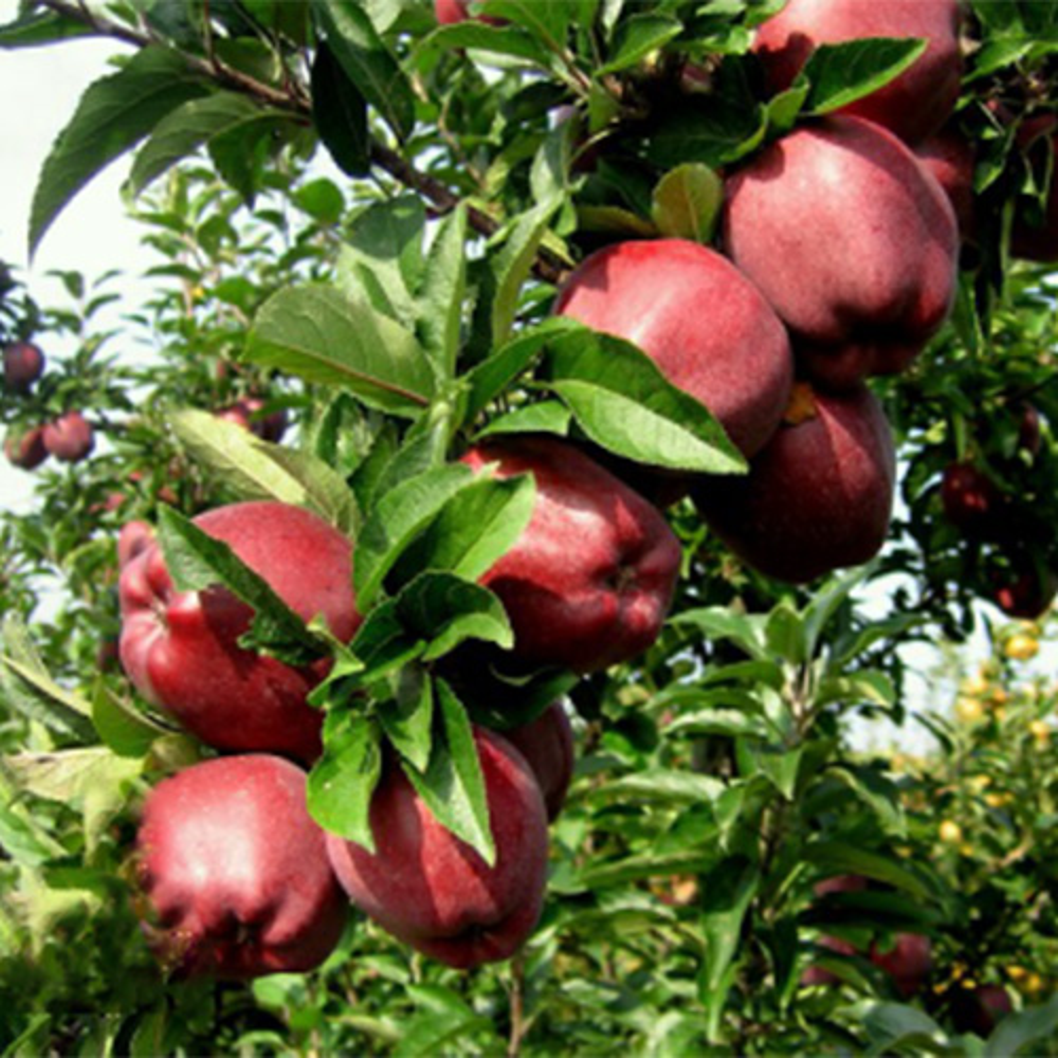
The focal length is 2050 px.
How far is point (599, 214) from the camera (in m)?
0.637
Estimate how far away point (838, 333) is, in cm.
62.4
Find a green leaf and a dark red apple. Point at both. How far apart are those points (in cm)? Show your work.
Green leaf: at (111, 128), depth ≈ 65.4 cm
Dark red apple: at (845, 246), depth ≈ 61.7 cm
Offset in the image plane ≈ 23.2 cm
Depth offset = 65.4 - 61.7 = 3.7 cm
Distance = √(offset in the image plane² + depth offset²) = √(23.2² + 3.7²) = 23.5 cm
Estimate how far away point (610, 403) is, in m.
0.561
